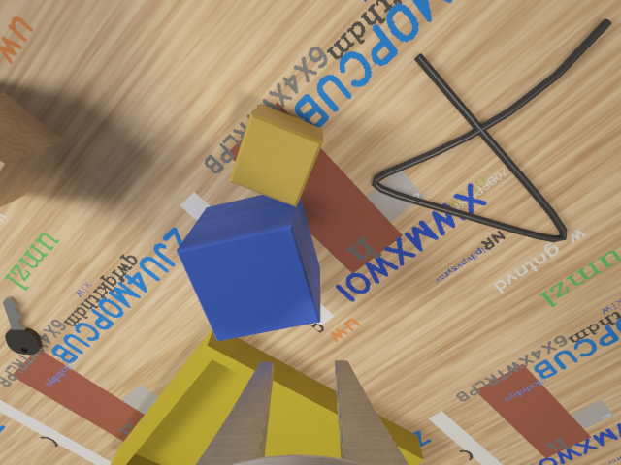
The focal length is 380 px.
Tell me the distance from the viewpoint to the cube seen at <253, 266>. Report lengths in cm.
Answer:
15.0 cm
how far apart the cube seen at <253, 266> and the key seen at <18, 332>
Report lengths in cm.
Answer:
17.2 cm
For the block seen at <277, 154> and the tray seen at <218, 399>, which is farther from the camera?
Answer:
The tray
